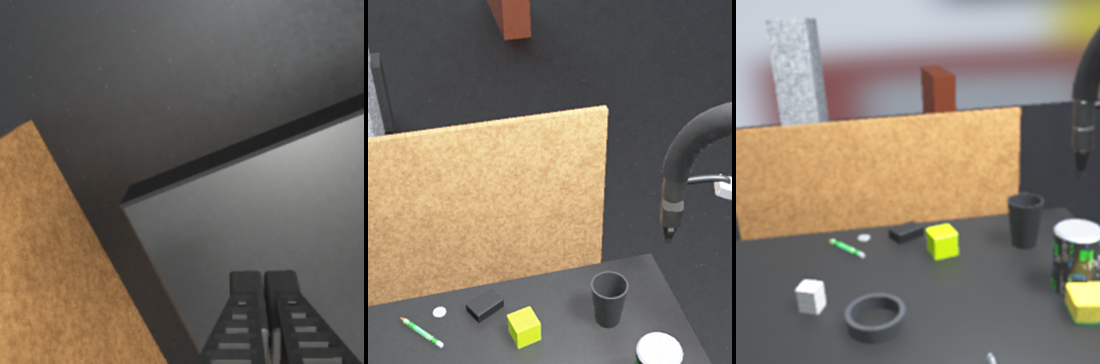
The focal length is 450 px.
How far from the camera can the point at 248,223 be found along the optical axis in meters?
0.253

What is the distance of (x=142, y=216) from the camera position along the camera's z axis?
257 mm

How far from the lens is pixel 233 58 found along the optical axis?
832mm

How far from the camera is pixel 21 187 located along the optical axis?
32.38 inches

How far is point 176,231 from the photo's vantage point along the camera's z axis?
0.259 metres

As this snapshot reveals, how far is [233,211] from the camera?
25.0 centimetres
